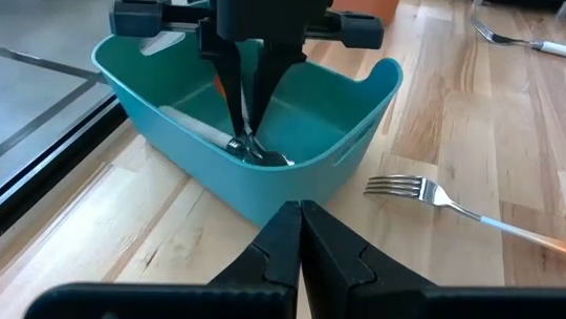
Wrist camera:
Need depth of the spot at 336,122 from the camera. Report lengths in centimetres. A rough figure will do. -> In camera coordinates, the spot at 336,122 has a depth of 29 cm.
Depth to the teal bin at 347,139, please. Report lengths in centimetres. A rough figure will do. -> The teal bin at 347,139 sits 18 cm from the camera.
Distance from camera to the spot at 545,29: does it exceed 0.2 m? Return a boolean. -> True
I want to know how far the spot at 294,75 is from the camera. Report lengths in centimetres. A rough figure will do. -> The estimated depth of the spot at 294,75 from the camera is 29 cm.
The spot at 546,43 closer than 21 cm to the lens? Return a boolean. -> False
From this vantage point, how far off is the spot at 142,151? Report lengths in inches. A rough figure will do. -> The spot at 142,151 has a depth from the camera of 11 in.
